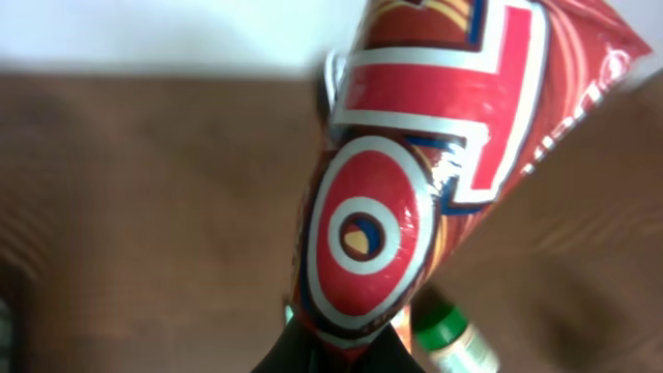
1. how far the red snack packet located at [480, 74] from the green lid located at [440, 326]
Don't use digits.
Forty centimetres
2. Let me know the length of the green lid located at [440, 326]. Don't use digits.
Six centimetres
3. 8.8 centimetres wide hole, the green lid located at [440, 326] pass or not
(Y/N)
Y
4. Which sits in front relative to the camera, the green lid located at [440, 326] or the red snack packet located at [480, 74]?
The red snack packet
